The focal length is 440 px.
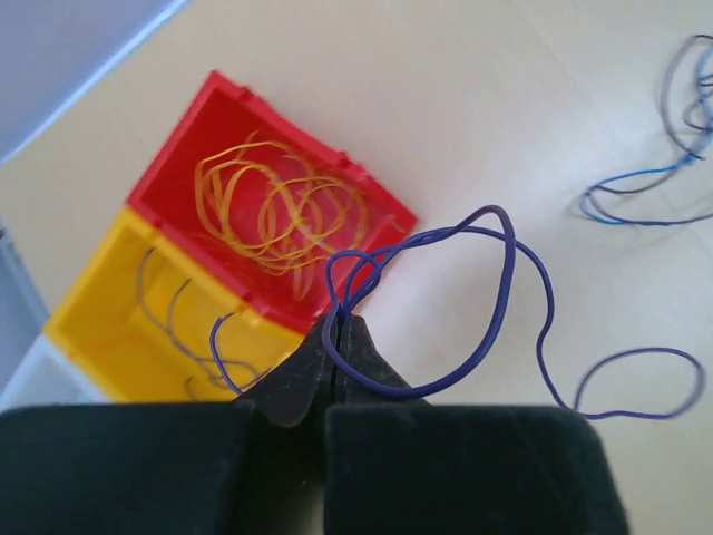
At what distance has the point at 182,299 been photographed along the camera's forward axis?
0.395 m

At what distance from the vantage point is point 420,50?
36.1 centimetres

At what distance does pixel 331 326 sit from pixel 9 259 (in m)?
0.506

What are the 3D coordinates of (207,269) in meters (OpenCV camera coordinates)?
(-0.109, -0.003, 0.311)

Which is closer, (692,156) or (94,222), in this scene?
(692,156)

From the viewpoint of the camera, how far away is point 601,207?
32.9 cm

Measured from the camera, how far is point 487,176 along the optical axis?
0.348 meters

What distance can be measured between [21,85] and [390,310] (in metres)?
0.390

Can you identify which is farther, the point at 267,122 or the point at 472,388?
the point at 472,388

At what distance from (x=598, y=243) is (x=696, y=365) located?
110 millimetres

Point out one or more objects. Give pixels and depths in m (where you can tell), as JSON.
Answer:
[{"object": "yellow bin", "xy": [100, 312], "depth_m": 0.358}, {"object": "red bin", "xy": [167, 167], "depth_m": 0.324}, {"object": "dark blue cable", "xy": [500, 294]}]

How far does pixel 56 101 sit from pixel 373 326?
38.4cm

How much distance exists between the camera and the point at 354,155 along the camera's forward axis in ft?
1.218

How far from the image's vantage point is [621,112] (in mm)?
328

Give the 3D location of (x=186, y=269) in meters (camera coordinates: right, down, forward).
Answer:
(-0.125, -0.003, 0.314)

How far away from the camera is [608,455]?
0.323m

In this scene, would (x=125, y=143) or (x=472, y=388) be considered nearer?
(x=472, y=388)

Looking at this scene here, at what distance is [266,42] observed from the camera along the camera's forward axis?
1.281 feet
